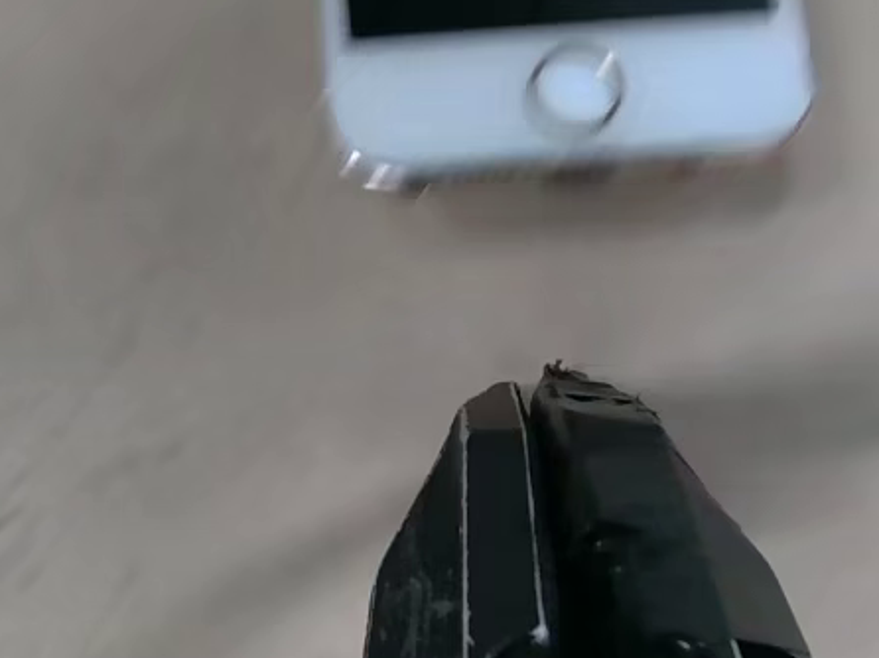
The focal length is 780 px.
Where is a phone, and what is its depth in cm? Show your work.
Position in the image: (635, 46)
Opposite edges: (324, 19), (803, 19)
Size in the image = 803 - 324 = 479 px
True size ≈ 6.2 cm
Distance = focal length * true size / size in the image = 780 * 6.2 / 479 = 10.1 cm
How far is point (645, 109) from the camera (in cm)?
9.8
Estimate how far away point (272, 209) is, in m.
0.10
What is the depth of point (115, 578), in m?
0.10
